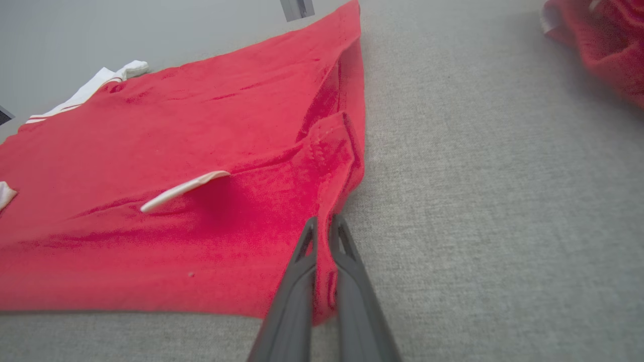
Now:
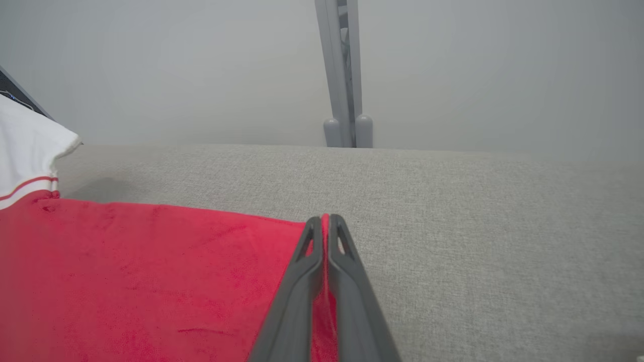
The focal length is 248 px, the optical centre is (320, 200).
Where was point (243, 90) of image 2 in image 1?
[191, 14]
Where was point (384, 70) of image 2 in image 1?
out of view
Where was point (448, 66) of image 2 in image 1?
out of view
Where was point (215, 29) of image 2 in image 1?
out of view
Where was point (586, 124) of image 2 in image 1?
out of view
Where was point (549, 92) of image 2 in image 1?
out of view
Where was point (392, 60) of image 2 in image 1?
out of view
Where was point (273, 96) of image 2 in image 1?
[223, 14]
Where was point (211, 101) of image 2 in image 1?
[161, 35]
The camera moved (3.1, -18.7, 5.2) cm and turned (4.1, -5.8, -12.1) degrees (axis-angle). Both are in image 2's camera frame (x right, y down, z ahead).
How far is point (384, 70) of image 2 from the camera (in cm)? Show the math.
Match in image 1: out of view, so can't triangulate
Estimated depth ≈ 47.3 cm
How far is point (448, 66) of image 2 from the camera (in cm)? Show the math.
Match in image 1: out of view, so can't triangulate
Estimated depth ≈ 43.7 cm
